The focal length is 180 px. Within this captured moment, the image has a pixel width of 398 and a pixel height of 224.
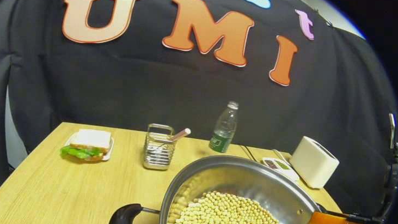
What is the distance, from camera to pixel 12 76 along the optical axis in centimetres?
39.9

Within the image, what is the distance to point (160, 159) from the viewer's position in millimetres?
436

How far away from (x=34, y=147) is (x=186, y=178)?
2.784 ft

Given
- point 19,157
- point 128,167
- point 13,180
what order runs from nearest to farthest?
1. point 13,180
2. point 128,167
3. point 19,157

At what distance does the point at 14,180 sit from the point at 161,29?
0.732 metres

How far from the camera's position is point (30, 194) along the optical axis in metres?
0.180

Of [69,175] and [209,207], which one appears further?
[69,175]

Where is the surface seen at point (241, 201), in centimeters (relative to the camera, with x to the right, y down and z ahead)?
(7.9, 15.1, 24.1)

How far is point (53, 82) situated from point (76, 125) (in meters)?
0.274

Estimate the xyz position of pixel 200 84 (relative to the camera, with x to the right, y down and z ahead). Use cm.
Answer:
(1.2, -13.4, 74.2)

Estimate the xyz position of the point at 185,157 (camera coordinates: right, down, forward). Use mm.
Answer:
(-41, 165, 548)

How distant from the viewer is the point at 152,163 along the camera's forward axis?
425 mm

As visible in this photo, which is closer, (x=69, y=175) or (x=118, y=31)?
(x=69, y=175)

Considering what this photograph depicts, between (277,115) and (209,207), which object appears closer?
(209,207)

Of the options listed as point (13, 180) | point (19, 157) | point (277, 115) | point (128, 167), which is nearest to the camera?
point (13, 180)

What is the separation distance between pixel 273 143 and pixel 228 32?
0.703 meters

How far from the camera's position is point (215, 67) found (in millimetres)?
733

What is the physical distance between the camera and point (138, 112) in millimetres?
713

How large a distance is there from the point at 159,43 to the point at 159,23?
97 millimetres

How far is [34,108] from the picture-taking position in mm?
522

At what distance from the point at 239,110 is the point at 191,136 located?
0.896 ft

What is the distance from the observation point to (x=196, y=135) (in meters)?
0.825

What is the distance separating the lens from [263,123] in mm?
898
